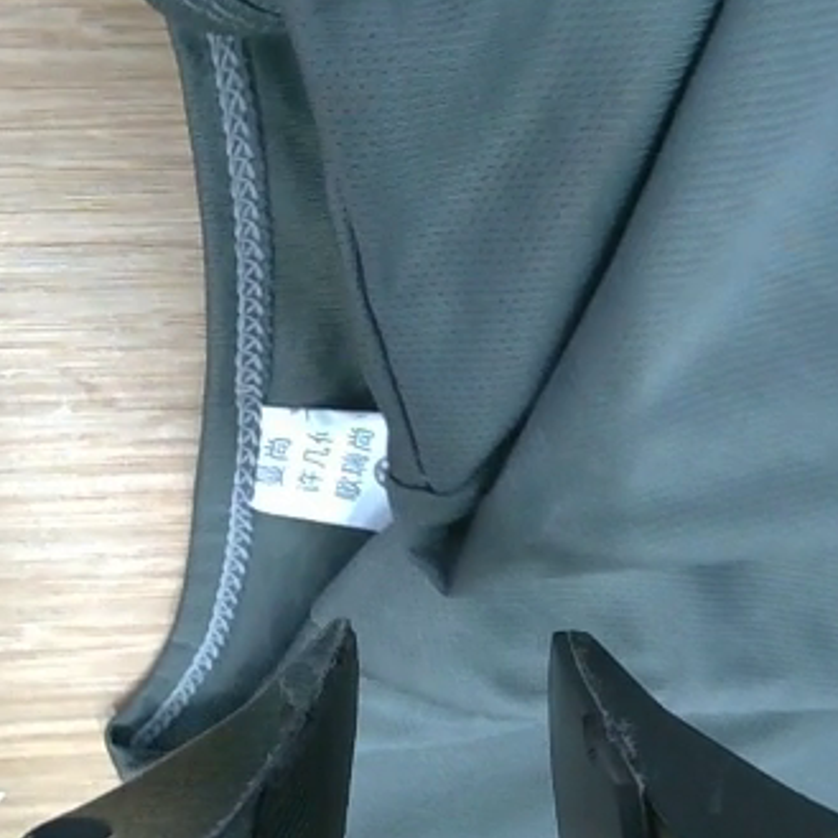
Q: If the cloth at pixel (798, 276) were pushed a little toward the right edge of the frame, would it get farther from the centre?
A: Yes
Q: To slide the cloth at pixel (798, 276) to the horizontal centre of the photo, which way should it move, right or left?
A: Left
